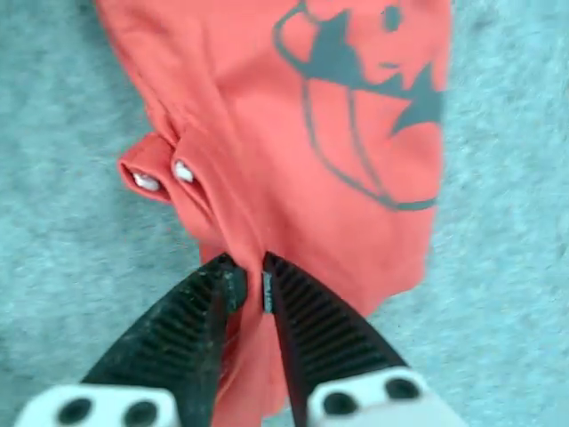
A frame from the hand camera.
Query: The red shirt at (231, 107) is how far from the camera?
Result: 5.9 inches.
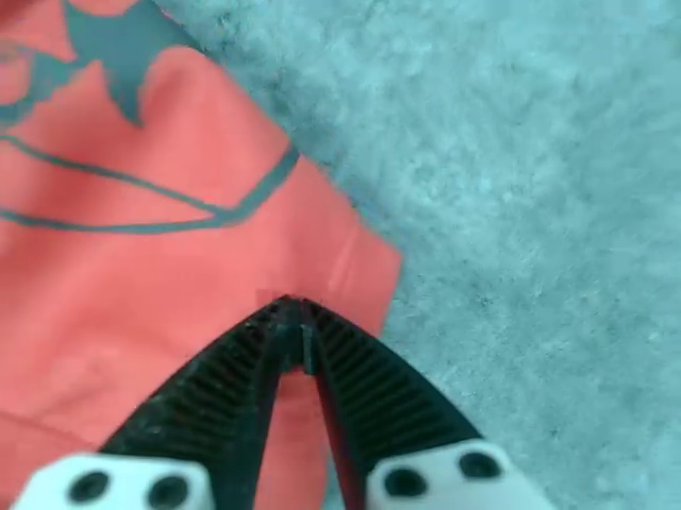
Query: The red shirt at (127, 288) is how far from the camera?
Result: 5.5 inches.
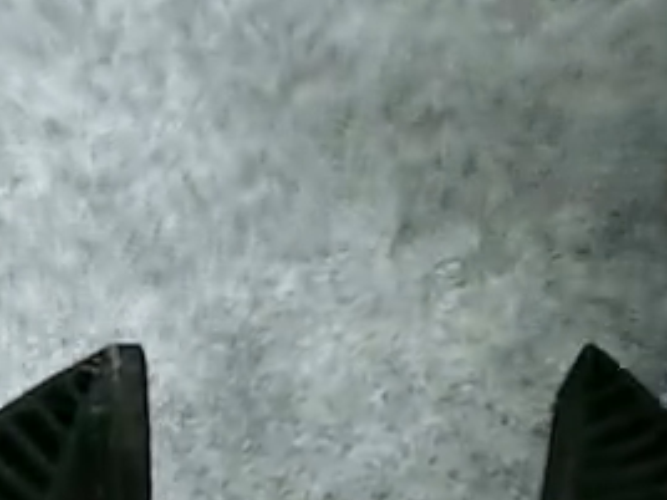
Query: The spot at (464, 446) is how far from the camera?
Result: 6.7 inches.
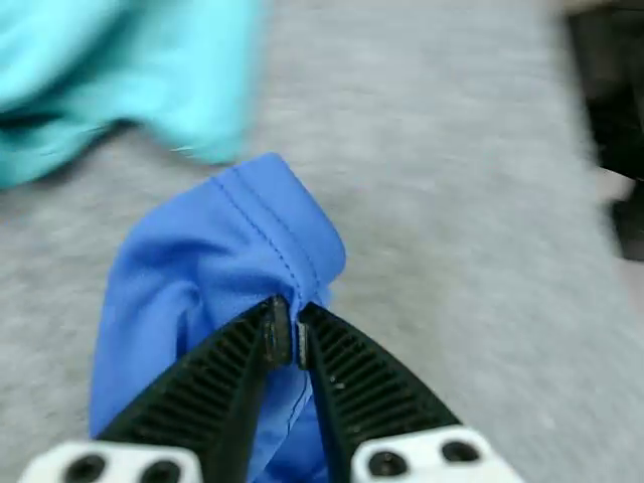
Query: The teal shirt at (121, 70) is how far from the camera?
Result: 8.1 inches.
